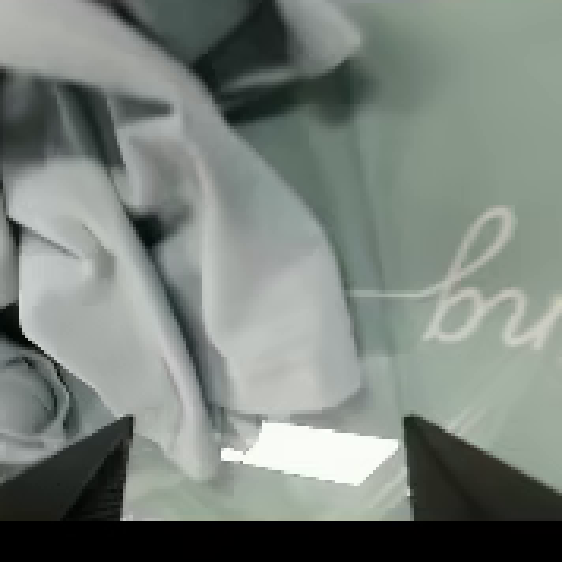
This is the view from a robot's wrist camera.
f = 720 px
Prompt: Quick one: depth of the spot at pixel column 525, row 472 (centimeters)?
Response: Approx. 20.7 cm

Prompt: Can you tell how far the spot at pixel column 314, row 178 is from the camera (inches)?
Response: Approx. 8.6 in

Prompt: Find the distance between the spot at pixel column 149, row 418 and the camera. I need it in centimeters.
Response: Approx. 27.7 cm

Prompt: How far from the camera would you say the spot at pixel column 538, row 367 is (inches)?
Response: Approx. 7.6 in

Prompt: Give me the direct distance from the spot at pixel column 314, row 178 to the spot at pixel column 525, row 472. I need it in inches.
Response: Approx. 4.1 in

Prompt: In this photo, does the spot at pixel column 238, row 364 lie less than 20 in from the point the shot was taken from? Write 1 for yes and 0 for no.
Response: 1

